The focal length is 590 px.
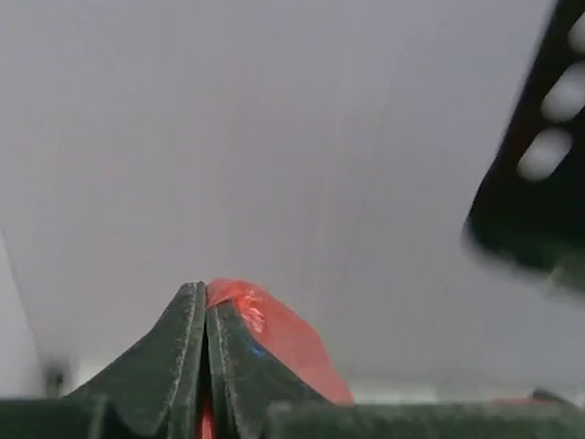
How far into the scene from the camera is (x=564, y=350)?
2.726 feet

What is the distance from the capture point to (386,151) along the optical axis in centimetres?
63.0

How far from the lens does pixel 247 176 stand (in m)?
0.639

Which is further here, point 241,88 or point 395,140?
point 395,140

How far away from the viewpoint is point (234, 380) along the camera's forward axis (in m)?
0.084

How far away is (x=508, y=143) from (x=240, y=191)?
32.0cm

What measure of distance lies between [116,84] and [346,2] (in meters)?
0.229

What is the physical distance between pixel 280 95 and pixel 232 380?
51.9cm

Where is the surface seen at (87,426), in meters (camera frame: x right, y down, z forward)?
(-0.011, 0.012, 0.031)

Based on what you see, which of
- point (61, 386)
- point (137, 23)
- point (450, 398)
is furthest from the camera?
point (450, 398)

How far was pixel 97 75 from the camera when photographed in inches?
21.77

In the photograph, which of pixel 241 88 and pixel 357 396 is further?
pixel 357 396

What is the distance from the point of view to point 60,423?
0.102 ft

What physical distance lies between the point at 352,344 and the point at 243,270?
198 millimetres

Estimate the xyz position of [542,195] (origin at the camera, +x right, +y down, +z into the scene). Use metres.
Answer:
(0.162, -0.015, 0.406)

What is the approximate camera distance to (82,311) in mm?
756

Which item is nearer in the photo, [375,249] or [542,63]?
[542,63]

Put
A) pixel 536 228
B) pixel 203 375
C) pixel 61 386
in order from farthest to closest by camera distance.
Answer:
pixel 61 386, pixel 536 228, pixel 203 375

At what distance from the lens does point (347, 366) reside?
0.839 metres

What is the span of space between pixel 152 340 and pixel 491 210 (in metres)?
0.359

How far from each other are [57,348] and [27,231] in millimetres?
219

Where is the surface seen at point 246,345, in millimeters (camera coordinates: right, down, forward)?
(-8, 22, 101)

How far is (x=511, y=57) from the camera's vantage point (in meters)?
0.572
